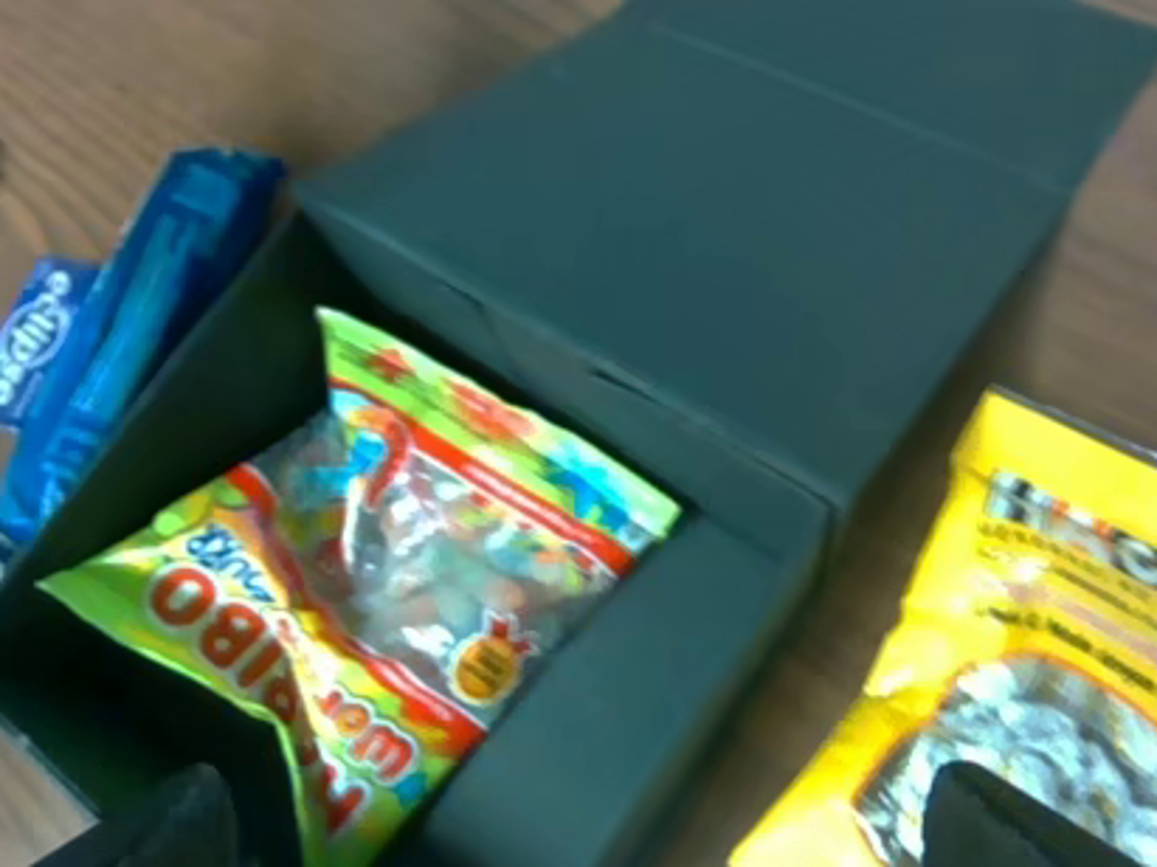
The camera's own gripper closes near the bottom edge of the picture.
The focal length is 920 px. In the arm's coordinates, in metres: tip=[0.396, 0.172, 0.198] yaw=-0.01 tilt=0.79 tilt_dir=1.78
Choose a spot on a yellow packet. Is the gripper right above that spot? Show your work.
Yellow packet: at (1127, 603)
Where the gripper would land: (708, 831)
Error right in the image ~ 0.120 m
Error up in the image ~ 0.061 m
Image right, in the arm's axes = (cos(yaw), sin(yaw)) = (cos(-0.01), sin(-0.01)) = (1.000, -0.010)
Image up, in the arm's axes = (-sin(yaw), cos(yaw)) = (0.010, 1.000)
Move = error right * image right + error up * image up = 0.120 * (1.000, -0.010) + 0.061 * (0.010, 1.000) = (0.121, 0.060) m
Target = tip + move = (0.396, 0.172) + (0.121, 0.060) = (0.517, 0.232) m
Distance to move = sqrt(0.121**2 + 0.060**2) = 0.135 m
Lined up (within 0.02 m)? 0.135 >= 0.02, so no
